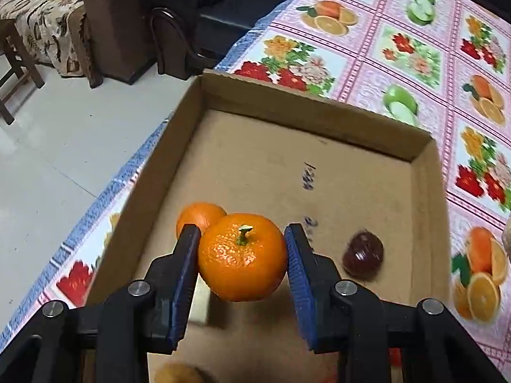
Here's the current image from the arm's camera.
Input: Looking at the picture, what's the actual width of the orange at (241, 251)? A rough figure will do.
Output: 0.03 m.
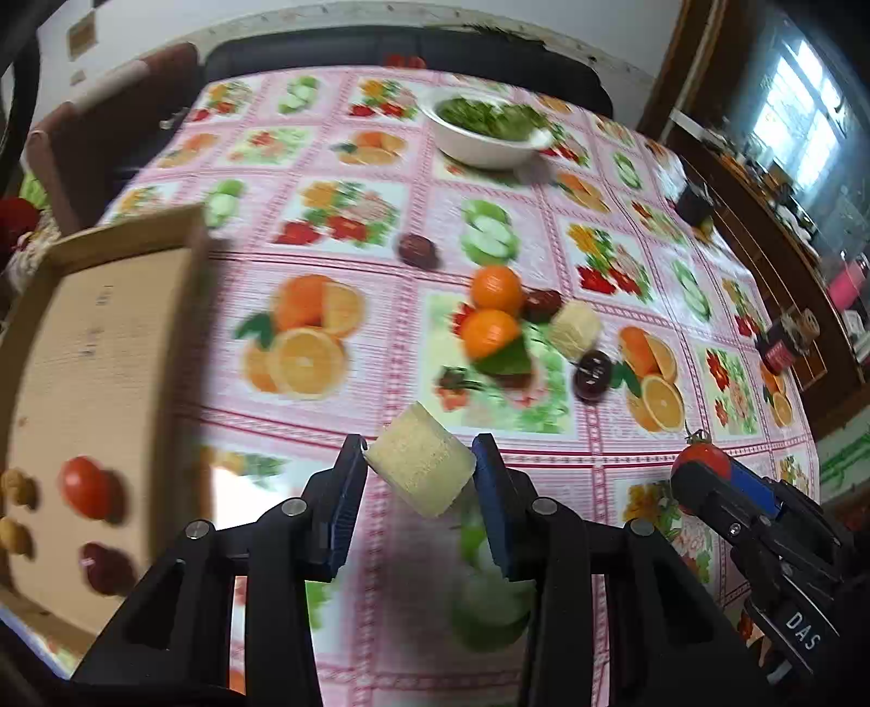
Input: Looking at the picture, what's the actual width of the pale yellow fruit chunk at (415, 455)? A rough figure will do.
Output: 0.03 m.
